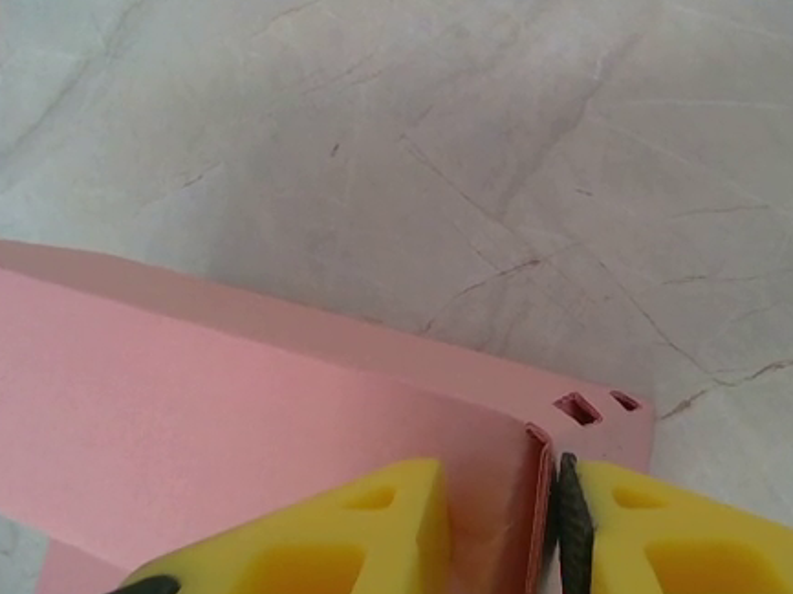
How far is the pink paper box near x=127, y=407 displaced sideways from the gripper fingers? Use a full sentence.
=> The TCP must translate sideways to align with the pink paper box near x=127, y=407, by 6 cm left.
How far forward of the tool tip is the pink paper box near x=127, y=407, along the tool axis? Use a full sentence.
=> The approach depth from the fingertips to the pink paper box near x=127, y=407 is about 2 cm.
